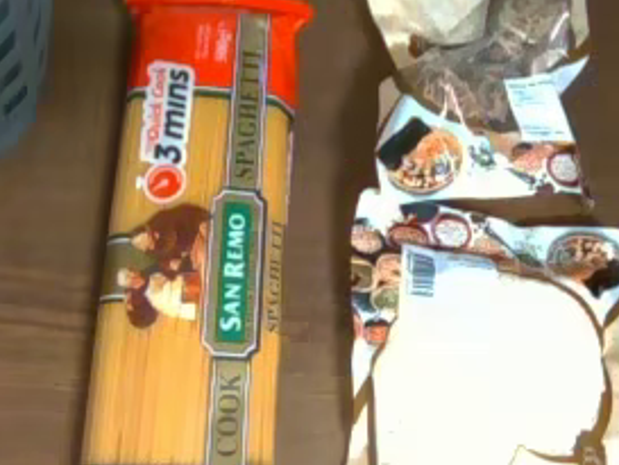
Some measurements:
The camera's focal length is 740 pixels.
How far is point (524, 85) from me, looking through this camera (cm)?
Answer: 38.8 cm
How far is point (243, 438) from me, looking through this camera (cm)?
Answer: 32.7 cm
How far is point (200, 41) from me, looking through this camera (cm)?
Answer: 37.7 cm
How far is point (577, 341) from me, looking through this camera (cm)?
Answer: 37.2 cm
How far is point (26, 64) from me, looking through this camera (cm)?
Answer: 31.8 cm
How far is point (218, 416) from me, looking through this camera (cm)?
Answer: 32.7 cm
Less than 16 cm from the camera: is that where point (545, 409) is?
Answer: no
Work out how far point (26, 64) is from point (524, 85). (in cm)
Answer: 24.8 cm
